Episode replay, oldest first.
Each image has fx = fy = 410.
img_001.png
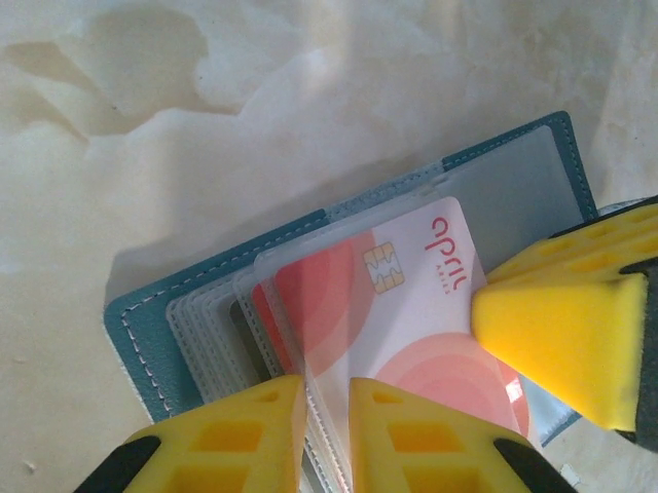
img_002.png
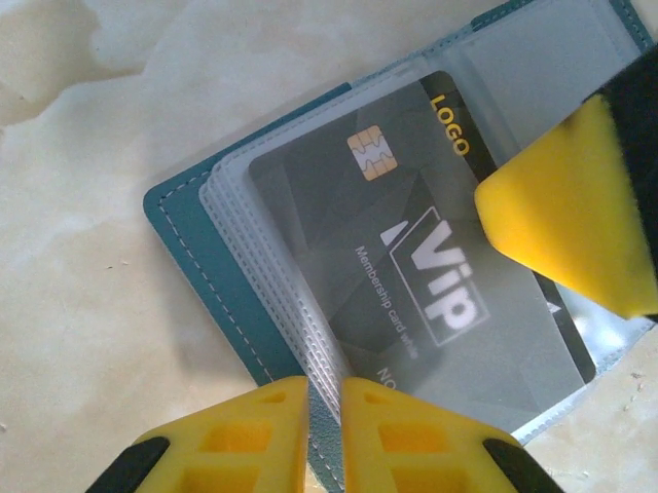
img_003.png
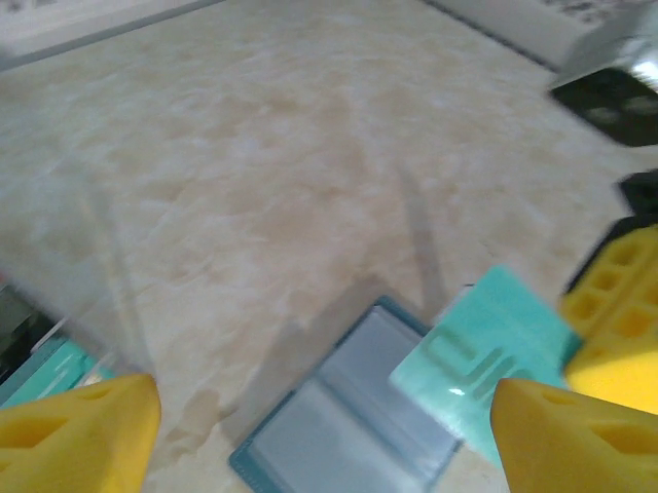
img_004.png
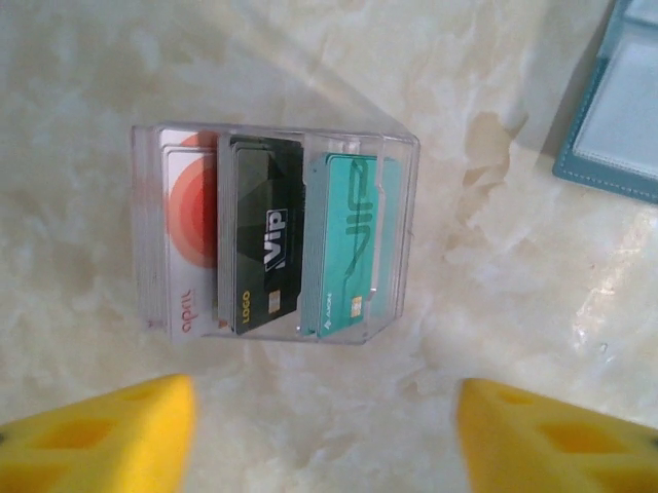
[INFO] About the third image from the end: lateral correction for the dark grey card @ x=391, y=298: right
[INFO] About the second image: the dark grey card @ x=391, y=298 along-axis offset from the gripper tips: 10 millimetres
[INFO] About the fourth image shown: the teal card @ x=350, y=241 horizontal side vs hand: right
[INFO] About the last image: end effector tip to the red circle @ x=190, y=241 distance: 111 millimetres
